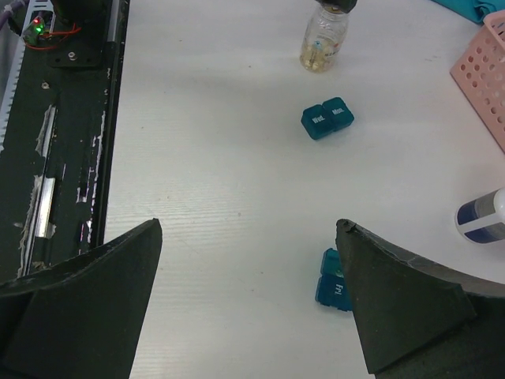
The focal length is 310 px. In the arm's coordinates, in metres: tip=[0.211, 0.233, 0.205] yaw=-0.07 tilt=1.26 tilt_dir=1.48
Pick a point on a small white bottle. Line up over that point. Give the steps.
Small white bottle: at (481, 217)
Where the gripper would land: (235, 271)
Offset right in the picture ≈ 0.262 m
Offset up in the picture ≈ 0.052 m
Picture right, in the arm's axes = (cos(yaw), sin(yaw)) = (cos(-0.07), sin(-0.07)) = (0.998, -0.070)
Picture up, in the arm's axes = (-sin(yaw), cos(yaw)) = (0.070, 0.998)
Move = offset right × picture right + offset up × picture up = 0.262 × (0.998, -0.070) + 0.052 × (0.070, 0.998) = (0.265, 0.034) m
New position = tip + move = (0.211, 0.233) + (0.265, 0.034) = (0.476, 0.267) m
Distance to move = √(0.265² + 0.034²) = 0.267 m
Lined up already (within 0.02 m)? 0.267 ≥ 0.02, so no
